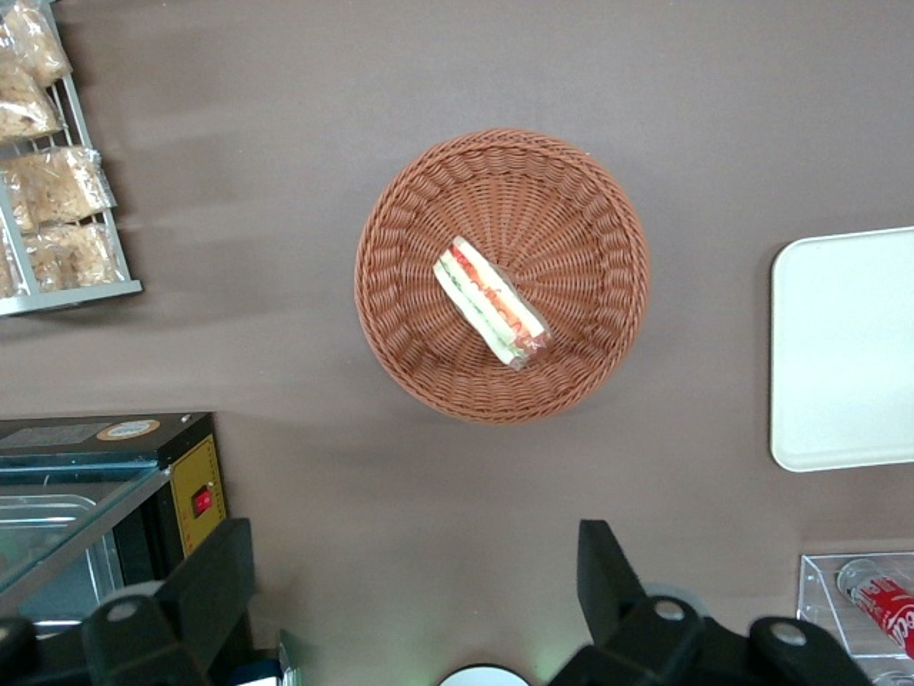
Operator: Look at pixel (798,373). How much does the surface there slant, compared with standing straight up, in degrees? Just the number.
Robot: 90
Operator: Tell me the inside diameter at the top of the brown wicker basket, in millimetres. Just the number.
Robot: 273
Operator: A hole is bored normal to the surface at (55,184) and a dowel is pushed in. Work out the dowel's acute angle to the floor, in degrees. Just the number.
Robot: 82
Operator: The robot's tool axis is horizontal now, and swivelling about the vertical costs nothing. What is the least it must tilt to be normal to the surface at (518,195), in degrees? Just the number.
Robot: 89
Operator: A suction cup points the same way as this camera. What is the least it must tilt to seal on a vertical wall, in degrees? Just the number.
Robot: 78
